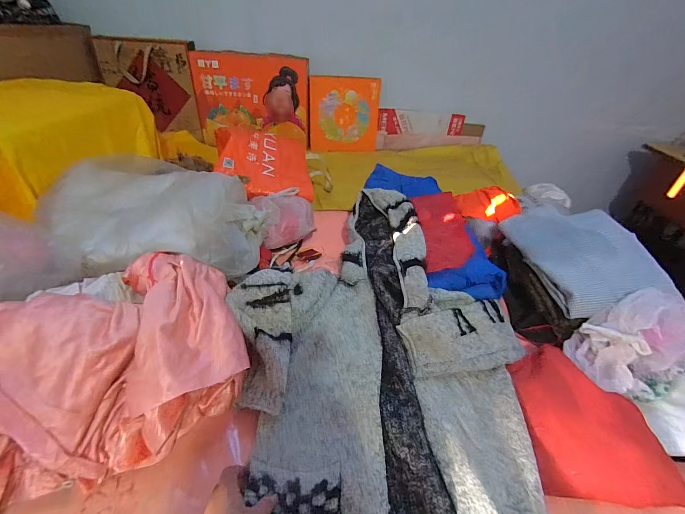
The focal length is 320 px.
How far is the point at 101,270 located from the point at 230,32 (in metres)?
1.376

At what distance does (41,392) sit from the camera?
0.405 meters

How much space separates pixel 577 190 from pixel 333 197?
5.272 ft

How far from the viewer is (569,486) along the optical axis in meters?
0.442

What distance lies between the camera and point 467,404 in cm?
52.0

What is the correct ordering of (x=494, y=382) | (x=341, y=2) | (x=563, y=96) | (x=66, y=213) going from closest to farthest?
(x=494, y=382) → (x=66, y=213) → (x=341, y=2) → (x=563, y=96)

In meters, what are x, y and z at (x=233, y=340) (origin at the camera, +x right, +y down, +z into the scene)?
(-0.177, 0.136, 0.526)

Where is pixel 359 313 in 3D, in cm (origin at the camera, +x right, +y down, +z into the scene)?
(3.3, 11.3, 65.3)

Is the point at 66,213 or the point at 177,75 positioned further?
the point at 177,75

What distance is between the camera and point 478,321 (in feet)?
2.024

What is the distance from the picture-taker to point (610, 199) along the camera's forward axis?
5.770ft

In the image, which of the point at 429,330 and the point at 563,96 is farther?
the point at 563,96

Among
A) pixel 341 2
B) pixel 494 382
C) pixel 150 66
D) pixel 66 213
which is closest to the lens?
pixel 494 382

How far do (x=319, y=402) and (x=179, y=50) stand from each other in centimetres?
133.9

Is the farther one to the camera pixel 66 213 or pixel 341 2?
pixel 341 2

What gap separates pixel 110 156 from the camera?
2.727 ft

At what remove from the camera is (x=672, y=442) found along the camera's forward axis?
0.472 metres

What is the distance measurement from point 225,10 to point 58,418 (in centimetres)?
164.7

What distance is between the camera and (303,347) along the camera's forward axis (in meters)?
0.583

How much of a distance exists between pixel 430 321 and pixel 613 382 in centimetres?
30.4

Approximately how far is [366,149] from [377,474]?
4.256 ft

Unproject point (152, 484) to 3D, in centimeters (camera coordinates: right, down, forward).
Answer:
(-25.5, 30.6, 43.5)

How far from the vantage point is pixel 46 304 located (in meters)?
0.446
